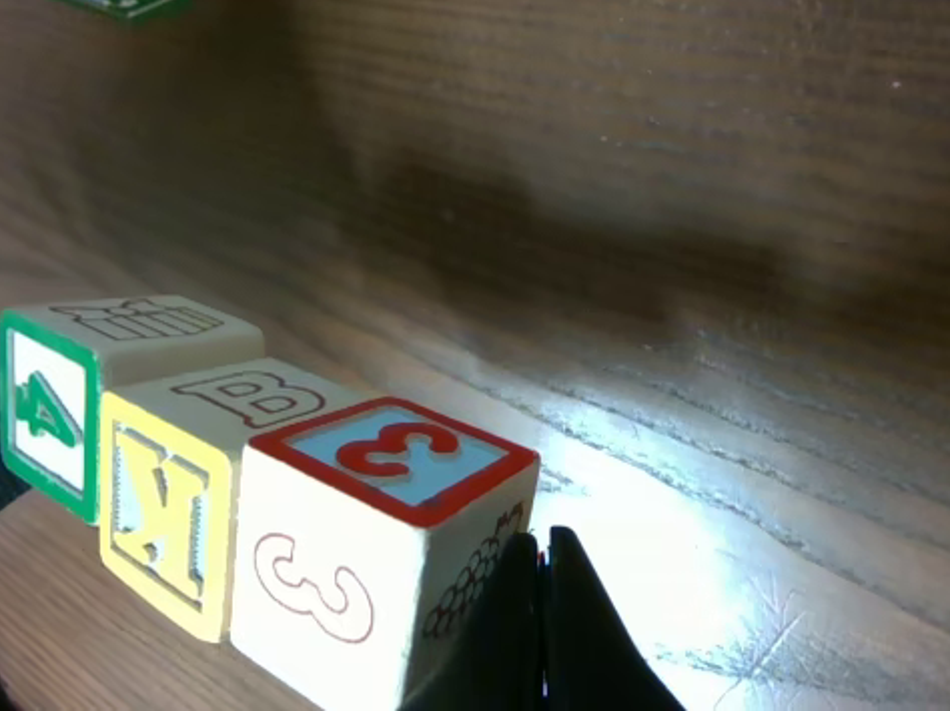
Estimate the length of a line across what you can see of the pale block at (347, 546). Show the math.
True size ~ 4.3 cm
Opposite edges: (270, 669), (434, 412)
Size in the image = sqrt((434 - 270)**2 + (669 - 412)**2) = 305 px
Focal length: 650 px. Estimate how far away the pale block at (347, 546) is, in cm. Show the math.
Depth = focal length * true size / size in the image = 650 * 4.3 / 305 = 9.2 cm
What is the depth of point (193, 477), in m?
0.092
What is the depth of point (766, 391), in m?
0.137
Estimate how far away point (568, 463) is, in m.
0.159
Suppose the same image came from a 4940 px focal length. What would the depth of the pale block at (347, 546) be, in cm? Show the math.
Depth = focal length * true size / size in the image = 4940 * 4.3 / 305 = 69.6 cm
